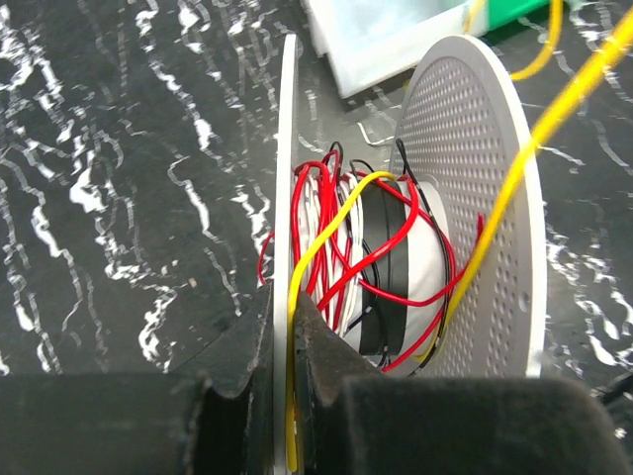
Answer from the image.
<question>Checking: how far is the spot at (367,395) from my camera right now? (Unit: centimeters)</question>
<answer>3.3 cm</answer>
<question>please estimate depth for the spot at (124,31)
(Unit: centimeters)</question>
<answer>39.0 cm</answer>
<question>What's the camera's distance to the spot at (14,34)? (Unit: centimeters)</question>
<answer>40.0 cm</answer>
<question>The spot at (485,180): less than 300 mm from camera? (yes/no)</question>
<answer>yes</answer>
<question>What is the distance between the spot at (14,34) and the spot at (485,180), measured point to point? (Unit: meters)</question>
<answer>0.474 m</answer>
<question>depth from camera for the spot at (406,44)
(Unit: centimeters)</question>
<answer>32.7 cm</answer>
